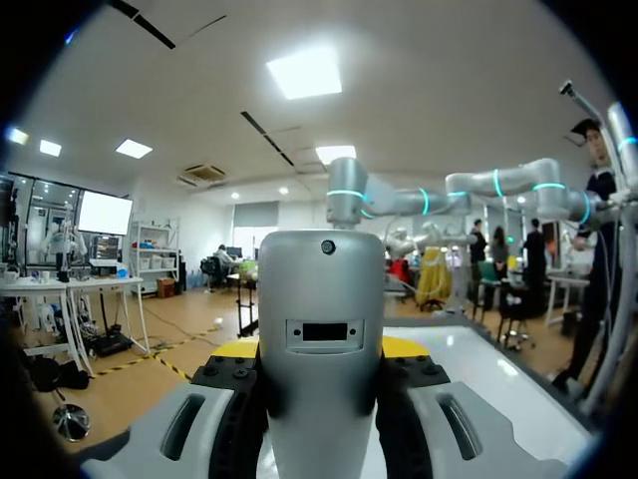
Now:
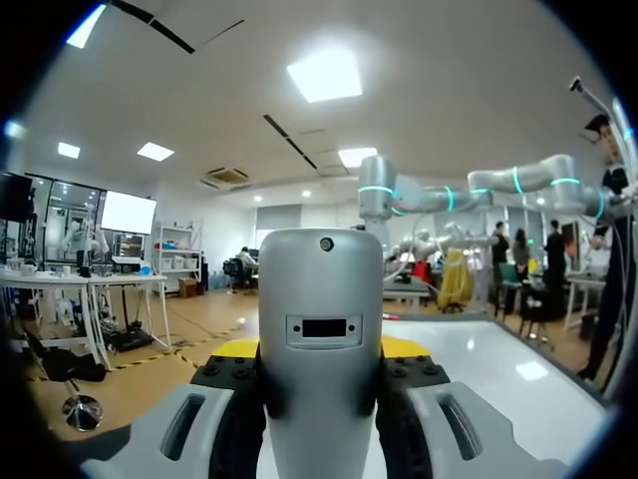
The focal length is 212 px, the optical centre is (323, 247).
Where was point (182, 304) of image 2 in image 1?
[160, 305]
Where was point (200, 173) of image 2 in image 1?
[178, 170]
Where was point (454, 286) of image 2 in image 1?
[432, 285]
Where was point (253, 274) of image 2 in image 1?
[230, 273]
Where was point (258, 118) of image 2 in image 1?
[236, 115]
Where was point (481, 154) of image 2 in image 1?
[462, 153]
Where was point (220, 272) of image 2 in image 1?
[198, 271]
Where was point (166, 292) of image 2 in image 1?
[144, 293]
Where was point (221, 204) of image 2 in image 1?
[199, 201]
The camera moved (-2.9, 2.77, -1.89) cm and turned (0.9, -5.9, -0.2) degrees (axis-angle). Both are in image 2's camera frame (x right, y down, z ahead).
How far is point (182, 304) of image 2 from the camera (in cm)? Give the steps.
Match in image 1: (160, 305)
Lens distortion: too large to triangulate
Estimated depth ≈ 302.4 cm
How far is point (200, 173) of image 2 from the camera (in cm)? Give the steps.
Match in image 1: (178, 170)
Lens distortion: too large to triangulate
Estimated depth ≈ 361.2 cm
